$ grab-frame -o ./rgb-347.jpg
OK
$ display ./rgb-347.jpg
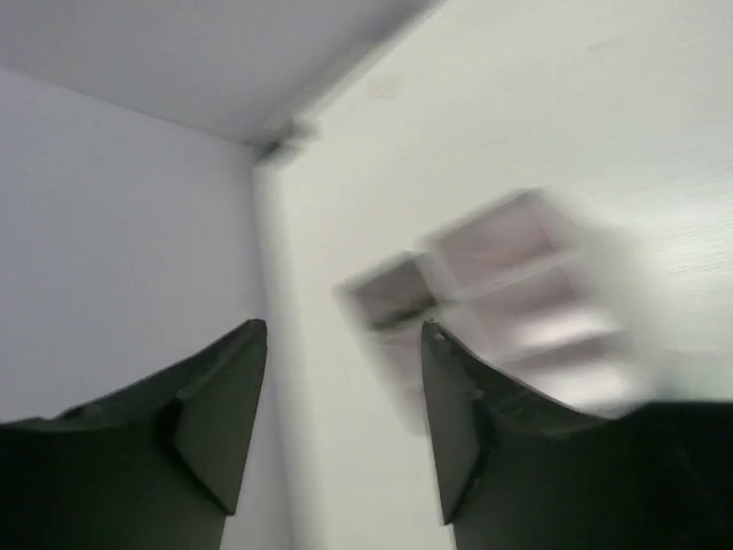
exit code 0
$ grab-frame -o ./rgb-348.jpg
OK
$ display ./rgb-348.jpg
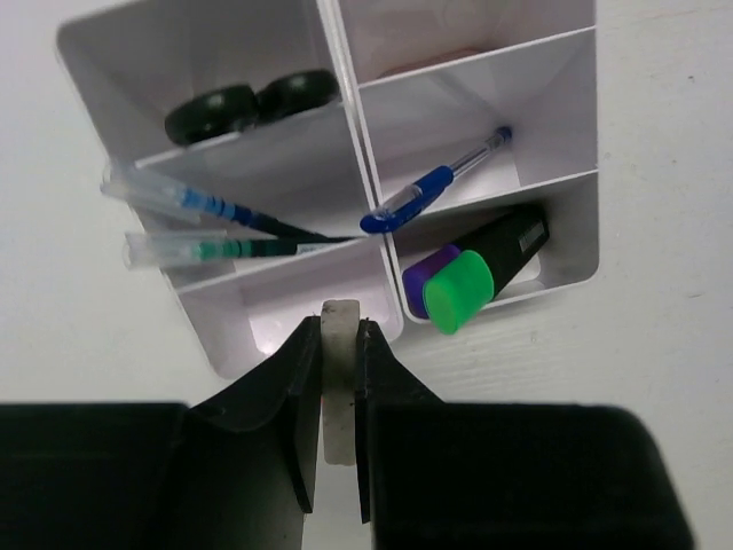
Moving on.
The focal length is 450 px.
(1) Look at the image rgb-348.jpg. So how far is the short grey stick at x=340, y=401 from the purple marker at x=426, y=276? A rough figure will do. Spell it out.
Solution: Nine centimetres.
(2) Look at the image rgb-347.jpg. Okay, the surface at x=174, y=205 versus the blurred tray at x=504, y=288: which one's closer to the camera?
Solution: The blurred tray at x=504, y=288.
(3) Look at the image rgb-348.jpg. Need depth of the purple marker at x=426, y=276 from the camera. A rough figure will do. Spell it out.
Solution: Twenty centimetres.
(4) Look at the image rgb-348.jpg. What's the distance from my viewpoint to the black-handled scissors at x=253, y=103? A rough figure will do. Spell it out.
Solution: Fifteen centimetres.
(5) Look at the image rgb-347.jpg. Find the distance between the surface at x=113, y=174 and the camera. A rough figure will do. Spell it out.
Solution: Sixty centimetres.
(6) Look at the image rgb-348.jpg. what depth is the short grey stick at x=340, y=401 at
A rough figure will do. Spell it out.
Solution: Thirteen centimetres.
